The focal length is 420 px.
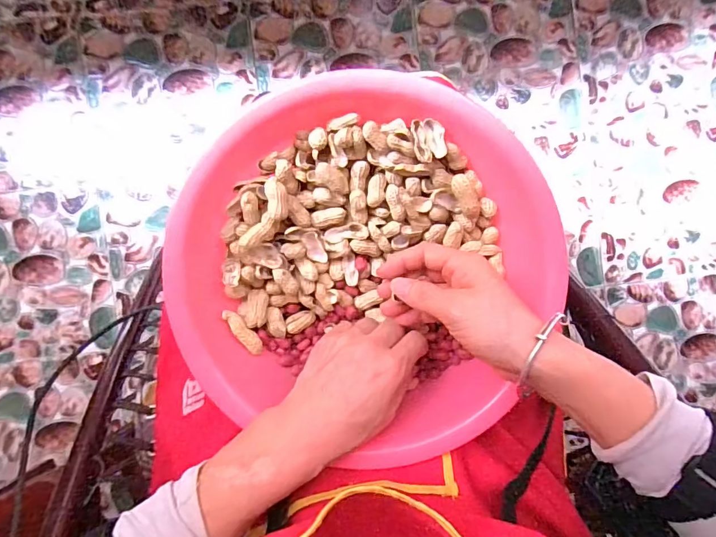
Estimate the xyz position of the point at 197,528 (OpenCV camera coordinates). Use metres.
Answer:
(-0.089, 0.146, 0.250)

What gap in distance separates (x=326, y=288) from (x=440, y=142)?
0.144m

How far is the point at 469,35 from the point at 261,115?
64.7 cm

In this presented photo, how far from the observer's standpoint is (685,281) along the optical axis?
0.756 m

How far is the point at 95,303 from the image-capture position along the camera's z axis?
32.27 inches

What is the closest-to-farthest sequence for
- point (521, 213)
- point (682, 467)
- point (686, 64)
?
point (682, 467) → point (521, 213) → point (686, 64)

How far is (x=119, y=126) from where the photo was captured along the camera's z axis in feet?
2.668

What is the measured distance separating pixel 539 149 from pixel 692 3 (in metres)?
0.397

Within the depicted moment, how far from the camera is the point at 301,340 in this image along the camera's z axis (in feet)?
1.165

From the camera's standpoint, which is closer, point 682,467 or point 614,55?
point 682,467

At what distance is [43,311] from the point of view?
821mm

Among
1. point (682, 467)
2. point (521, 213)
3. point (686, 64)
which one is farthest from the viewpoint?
point (686, 64)

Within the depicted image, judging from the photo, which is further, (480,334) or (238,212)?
(238,212)

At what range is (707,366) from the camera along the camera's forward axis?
76.2 cm

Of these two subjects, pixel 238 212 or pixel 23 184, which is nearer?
pixel 238 212

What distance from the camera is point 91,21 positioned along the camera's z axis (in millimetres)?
821

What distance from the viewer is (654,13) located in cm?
74.2

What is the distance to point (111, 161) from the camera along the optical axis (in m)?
0.815

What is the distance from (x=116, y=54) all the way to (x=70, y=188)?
10.00 inches

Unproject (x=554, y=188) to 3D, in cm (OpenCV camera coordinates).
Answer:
(38.0, -15.4, 77.9)

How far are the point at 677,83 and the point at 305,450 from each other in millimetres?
922

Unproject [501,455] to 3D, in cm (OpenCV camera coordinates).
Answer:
(11.0, 14.2, 31.3)

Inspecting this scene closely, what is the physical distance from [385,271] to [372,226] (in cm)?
4.2
